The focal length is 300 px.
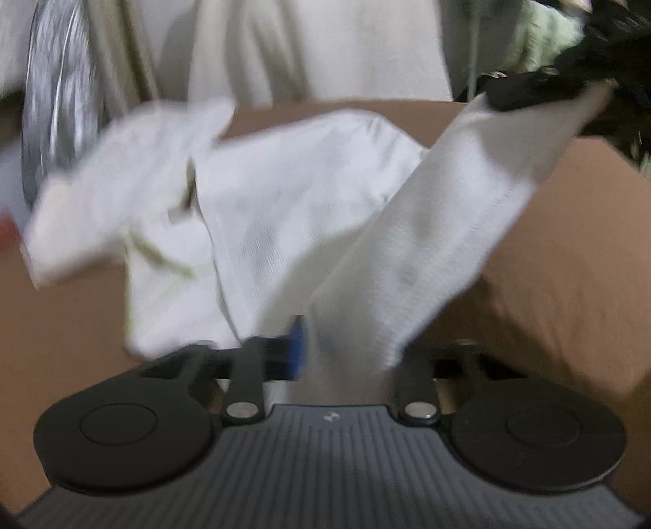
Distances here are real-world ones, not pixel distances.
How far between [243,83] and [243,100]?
0.06 metres

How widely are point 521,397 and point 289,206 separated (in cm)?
36.5

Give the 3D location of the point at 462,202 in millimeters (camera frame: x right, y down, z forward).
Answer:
(58, -24, 120)

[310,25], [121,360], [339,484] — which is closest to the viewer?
[339,484]

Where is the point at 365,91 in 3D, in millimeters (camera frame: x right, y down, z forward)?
(117, -505, 816)

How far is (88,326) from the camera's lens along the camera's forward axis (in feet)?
0.98

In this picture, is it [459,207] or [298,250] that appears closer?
[459,207]

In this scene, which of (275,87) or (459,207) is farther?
(275,87)

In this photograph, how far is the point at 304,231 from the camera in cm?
35.7

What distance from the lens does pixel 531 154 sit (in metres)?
0.11

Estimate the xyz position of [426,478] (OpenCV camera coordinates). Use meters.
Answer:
(0.018, 0.040, 0.043)

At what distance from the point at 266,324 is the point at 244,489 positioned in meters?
0.24

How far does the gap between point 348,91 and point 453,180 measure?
0.83 metres

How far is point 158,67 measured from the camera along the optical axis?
3.160 ft

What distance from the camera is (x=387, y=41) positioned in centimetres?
73.2

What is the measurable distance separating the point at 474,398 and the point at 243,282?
0.28m

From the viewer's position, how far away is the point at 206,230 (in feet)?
1.23

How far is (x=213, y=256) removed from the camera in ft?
1.15

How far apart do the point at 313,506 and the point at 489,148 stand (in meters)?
0.15

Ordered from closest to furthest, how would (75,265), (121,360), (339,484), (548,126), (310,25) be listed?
(339,484)
(548,126)
(121,360)
(75,265)
(310,25)

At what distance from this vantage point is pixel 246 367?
0.08 m

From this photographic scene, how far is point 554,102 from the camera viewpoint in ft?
0.39

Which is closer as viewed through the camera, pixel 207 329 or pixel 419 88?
pixel 207 329
